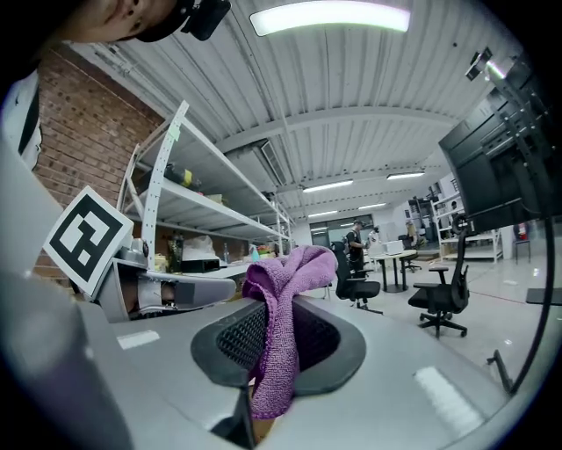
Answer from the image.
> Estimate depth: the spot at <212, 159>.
~873 millimetres
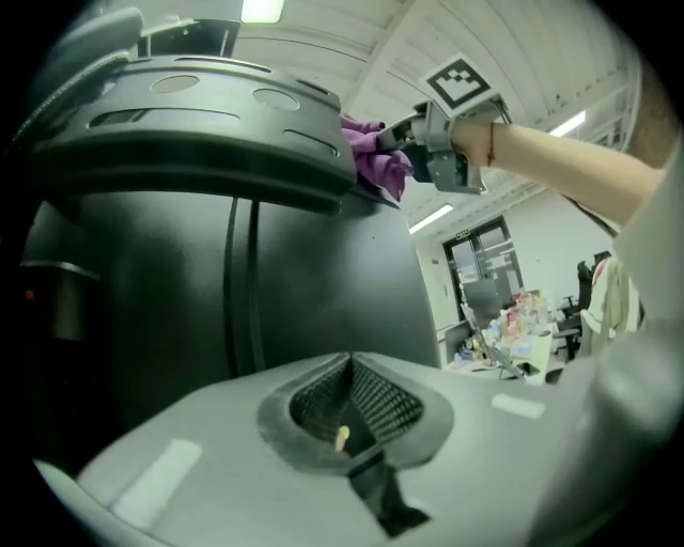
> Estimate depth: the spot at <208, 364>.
~80 millimetres
